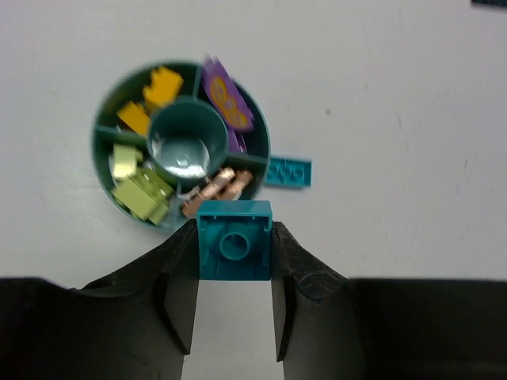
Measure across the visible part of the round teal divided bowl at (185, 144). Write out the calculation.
Physical size ~ 14.8 cm
Opposite edges: (96, 176), (257, 107)
Apparent size = sqrt((257 - 96)**2 + (176 - 107)**2) = 175 px
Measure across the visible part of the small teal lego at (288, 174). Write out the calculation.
Physical size ~ 3.4 cm
Opposite edges: (287, 186), (291, 159)
Apparent size = sqrt((291 - 287)**2 + (186 - 159)**2) = 27 px
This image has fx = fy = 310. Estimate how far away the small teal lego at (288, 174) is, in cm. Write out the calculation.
Distance from the camera = focal length * physical size / apparent size = 310 * 3.4 / 27 = 39.0 cm
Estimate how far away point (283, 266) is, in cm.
9.2
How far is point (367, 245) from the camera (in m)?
0.405
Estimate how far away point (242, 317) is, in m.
0.356
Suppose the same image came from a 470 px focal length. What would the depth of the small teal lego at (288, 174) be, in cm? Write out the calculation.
Distance from the camera = focal length * physical size / apparent size = 470 * 3.4 / 27 = 59.2 cm
